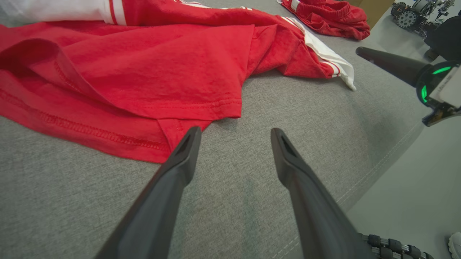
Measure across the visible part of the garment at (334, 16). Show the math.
True size ≈ 15.4 cm
Edges: (288, 9), (366, 22)
Size in pixels = sqrt((366 - 288)^2 + (22 - 9)^2) = 79 px
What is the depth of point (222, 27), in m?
0.185
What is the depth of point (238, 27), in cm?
19.1
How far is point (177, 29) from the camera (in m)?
0.174
